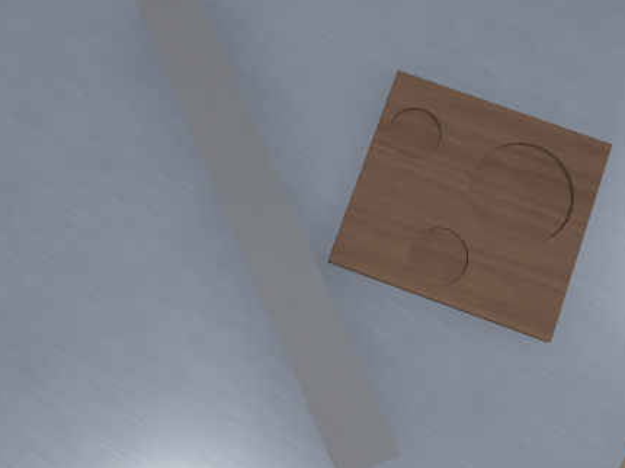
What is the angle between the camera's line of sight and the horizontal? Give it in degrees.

83°

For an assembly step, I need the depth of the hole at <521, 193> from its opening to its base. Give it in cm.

0.4 cm

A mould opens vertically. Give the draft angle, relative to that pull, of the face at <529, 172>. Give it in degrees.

90°

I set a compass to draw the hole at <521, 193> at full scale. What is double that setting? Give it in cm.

5.2 cm

